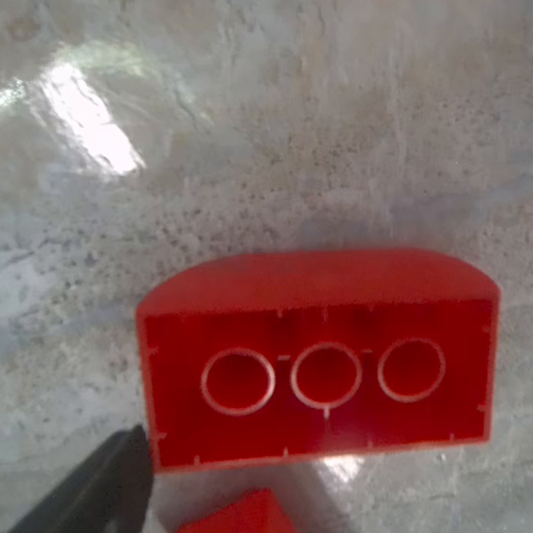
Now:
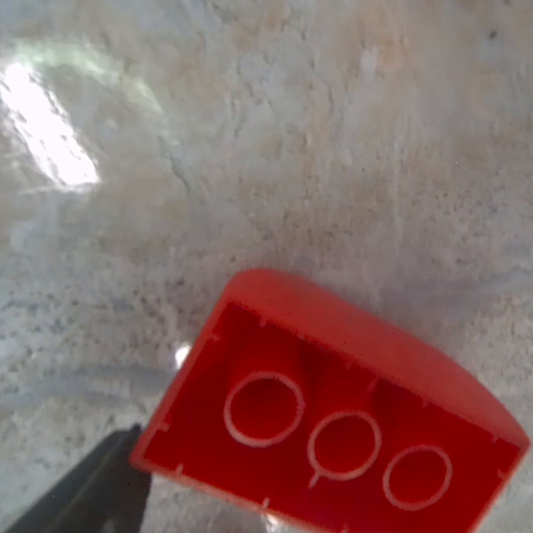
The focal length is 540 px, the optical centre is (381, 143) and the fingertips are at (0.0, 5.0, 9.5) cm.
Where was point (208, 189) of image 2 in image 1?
[213, 119]
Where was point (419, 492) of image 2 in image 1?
[421, 382]
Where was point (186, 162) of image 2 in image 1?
[189, 95]
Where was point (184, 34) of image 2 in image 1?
out of view
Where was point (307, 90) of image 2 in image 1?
[297, 12]
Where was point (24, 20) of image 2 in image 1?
out of view
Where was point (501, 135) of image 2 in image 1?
[496, 40]
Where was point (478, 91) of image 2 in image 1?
out of view
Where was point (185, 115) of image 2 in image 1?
[183, 48]
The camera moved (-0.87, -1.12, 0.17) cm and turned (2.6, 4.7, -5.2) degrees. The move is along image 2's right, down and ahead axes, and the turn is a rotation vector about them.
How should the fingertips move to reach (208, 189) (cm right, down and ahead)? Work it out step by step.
In image 1: (213, 119)
Lens distortion: small
Corrected for the turn = (213, 119) rotated by (-2.6, -4.7, 5.2) degrees = (165, 126)
Parallax in y = 126 - 189 = -63 px
Pixels from centre = 126 - 143 = -17 px
Depth = (focal length · move down - pixels from centre · move ahead) / parallax = (540 · (-1.12) - (-17) · 0.17) / (-63) = (-604.8 - (-2.89)) / (-63) = -601.91 / (-63) = 9.6 cm
Right of the camera = (x - centre x) · depth / focal length = (208 - 381) · 9.6 / 540 = -3.1 cm
Down from the camera = (y - centre y) · depth / focal length = (189 - 143) · 9.6 / 540 = 0.8 cm
From the fingertips = (right, down, depth) - fingertips = (-3.1, 0.8, 9.6) - (0.0, 5.0, 9.5) = (-3.1, -4.2, 0.1) cm
Between the fingers? no
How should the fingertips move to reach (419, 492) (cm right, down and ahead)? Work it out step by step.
In image 1: (421, 382)
Lens distortion: small
Corrected for the turn = (421, 382) rotated by (-2.6, -4.7, 5.2) degrees = (354, 412)
Parallax in y = 412 - 492 = -80 px
Pixels from centre = 412 - 143 = 269 px
Depth = (focal length · move down - pixels from centre · move ahead) / parallax = (540 · (-1.12) - 269 · 0.17) / (-80) = (-604.8 - 45.73) / (-80) = -650.53 / (-80) = 8.1 cm
Right of the camera ≈ 0.6 cm
Down from the camera ≈ 4.9 cm
From the fingertips = (right, down, depth) - fingertips = (0.6, 4.9, 8.1) - (0.0, 5.0, 9.5) = (0.6, -0.1, -1.4) cm
Between the fingers? yes
